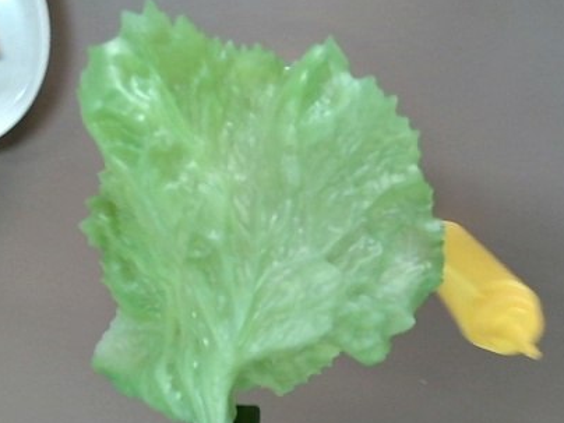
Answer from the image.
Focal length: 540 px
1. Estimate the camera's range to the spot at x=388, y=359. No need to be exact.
50 cm
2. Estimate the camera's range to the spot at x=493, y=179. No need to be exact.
45 cm
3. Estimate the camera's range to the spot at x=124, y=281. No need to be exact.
14 cm
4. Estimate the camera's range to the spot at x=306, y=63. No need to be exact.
14 cm
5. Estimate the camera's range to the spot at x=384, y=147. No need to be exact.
14 cm
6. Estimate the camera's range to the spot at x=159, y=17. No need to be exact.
14 cm
